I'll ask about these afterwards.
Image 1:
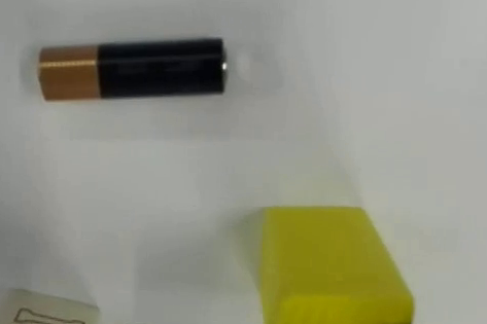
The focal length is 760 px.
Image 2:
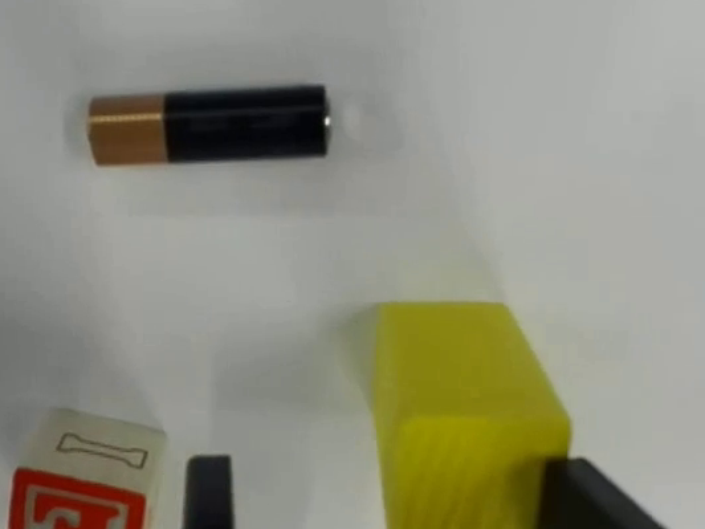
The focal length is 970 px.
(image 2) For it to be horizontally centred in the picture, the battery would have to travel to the right.
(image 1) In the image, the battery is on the left.
